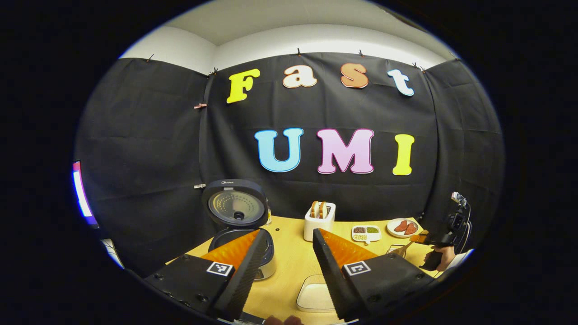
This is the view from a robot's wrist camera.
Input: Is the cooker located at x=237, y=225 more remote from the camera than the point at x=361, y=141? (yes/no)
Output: No.
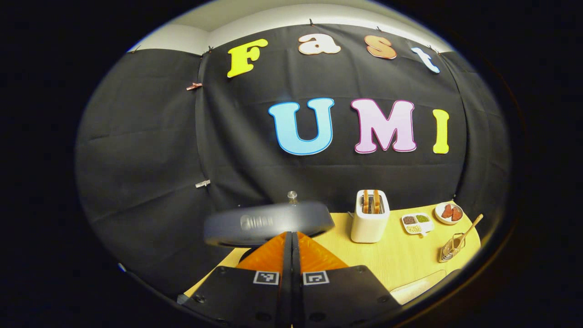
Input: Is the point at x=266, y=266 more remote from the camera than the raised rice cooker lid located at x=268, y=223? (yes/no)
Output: No.
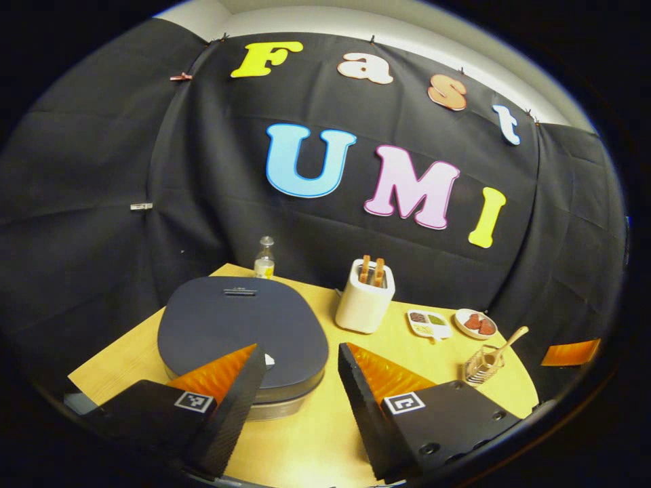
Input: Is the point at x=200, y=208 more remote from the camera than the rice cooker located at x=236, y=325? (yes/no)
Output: Yes.
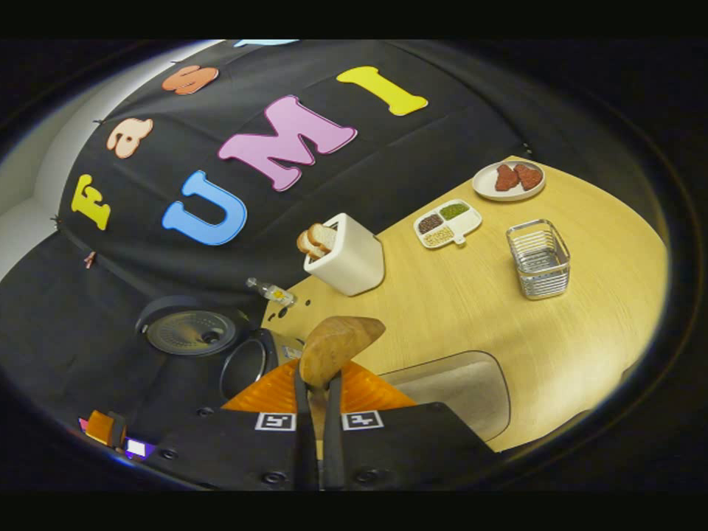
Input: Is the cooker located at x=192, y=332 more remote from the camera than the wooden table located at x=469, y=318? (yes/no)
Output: Yes.
